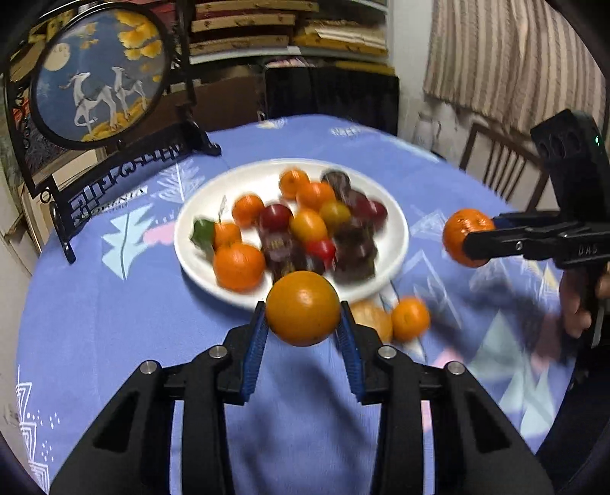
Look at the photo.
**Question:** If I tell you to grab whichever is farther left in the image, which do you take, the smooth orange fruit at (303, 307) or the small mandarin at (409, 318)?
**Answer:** the smooth orange fruit

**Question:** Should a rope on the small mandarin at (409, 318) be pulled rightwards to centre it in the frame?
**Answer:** no

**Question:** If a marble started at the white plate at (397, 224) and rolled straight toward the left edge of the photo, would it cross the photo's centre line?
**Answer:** yes

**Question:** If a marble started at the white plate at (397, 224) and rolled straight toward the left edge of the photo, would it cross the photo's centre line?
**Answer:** yes

